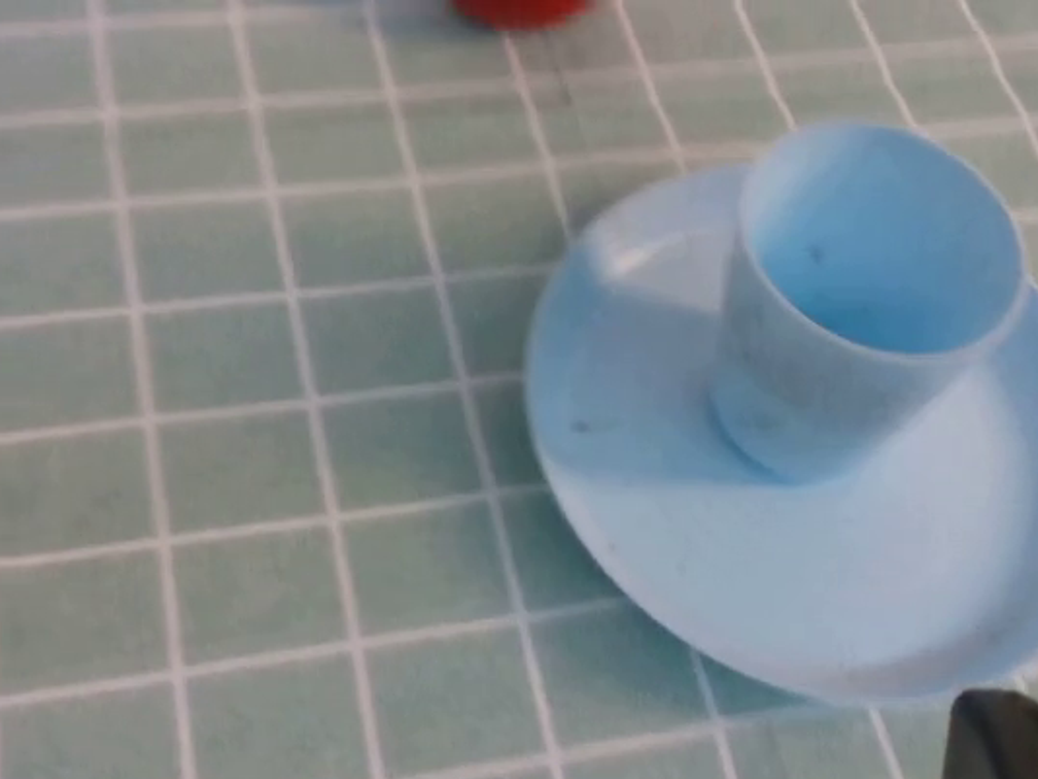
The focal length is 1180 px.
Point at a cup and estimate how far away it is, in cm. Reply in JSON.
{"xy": [860, 292], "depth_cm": 36.3}
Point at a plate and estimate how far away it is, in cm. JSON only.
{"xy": [937, 566], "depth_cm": 35.9}
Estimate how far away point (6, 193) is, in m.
0.376
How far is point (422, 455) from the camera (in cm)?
35.4
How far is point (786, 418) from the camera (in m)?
0.333
